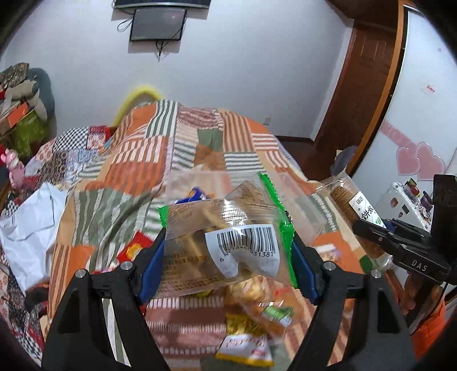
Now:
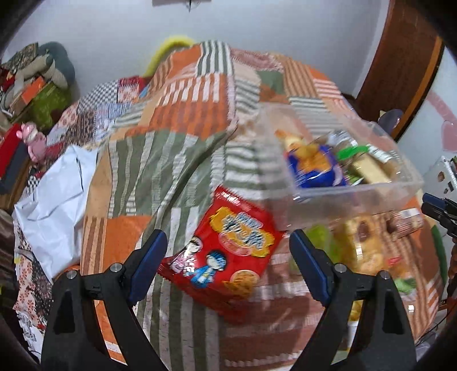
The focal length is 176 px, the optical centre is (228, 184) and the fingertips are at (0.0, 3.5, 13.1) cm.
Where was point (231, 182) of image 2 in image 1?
[147, 229]
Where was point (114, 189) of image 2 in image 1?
[76, 226]
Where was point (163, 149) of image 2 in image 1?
[108, 202]
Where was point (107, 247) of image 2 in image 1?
[69, 267]
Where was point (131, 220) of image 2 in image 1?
[85, 248]
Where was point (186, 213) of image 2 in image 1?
[118, 246]
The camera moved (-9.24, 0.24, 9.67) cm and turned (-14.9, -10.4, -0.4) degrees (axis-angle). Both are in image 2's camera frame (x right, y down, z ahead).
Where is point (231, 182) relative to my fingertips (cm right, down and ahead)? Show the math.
Match in image 1: (147, 229)
Lens distortion: too large to triangulate
Estimated depth ≈ 21.6 cm
Right of the camera = (x - centre x) × depth / focal length = (231 - 228) × 21.6 / 176 = 0.4 cm
Down from the camera = (y - centre y) × depth / focal length = (182 - 184) × 21.6 / 176 = -0.2 cm
From the fingertips = (right, down, depth) - fingertips = (0.4, -0.2, 21.6) - (0.0, 3.5, 13.1) = (0.4, -3.7, 8.5) cm
Between the fingers? no
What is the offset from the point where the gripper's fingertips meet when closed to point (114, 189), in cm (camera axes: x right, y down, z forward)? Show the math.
Match in image 1: (76, 226)
Lens distortion: too large to triangulate
Estimated depth ≈ 23.3 cm
Right of the camera ≈ -18.0 cm
Down from the camera ≈ 0.9 cm
From the fingertips = (right, down, depth) - fingertips = (-18.0, 0.9, 23.3) - (0.0, 3.5, 13.1) = (-18.0, -2.6, 10.2) cm
Between the fingers? no
